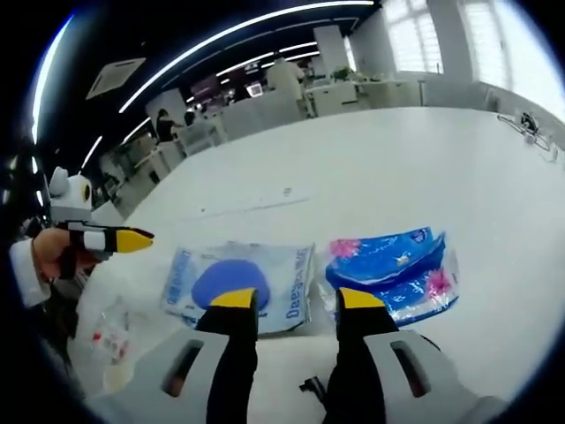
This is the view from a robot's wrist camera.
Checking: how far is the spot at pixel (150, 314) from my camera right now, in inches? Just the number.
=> 7.5
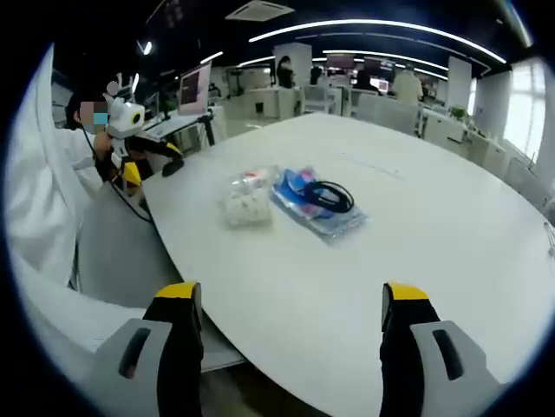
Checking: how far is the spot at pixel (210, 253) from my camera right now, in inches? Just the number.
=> 12.2
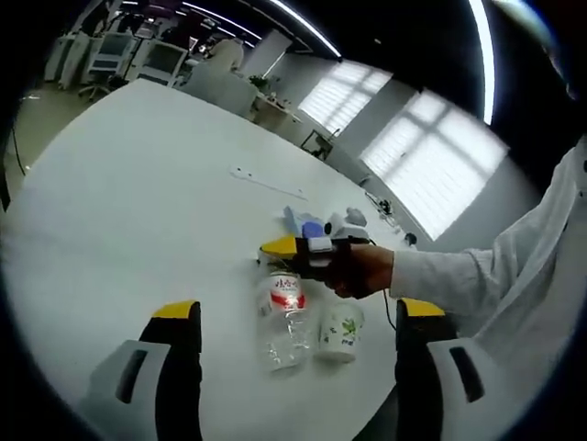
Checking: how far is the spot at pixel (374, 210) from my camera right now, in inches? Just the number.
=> 55.0
